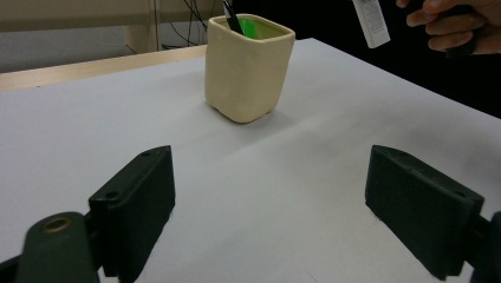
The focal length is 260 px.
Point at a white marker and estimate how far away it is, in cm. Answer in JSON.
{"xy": [371, 21], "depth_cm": 27.3}
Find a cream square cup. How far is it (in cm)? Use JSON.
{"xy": [248, 67], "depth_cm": 27.4}
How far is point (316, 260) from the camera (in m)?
0.21
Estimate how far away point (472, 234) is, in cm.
6.3
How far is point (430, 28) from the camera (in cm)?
28.0
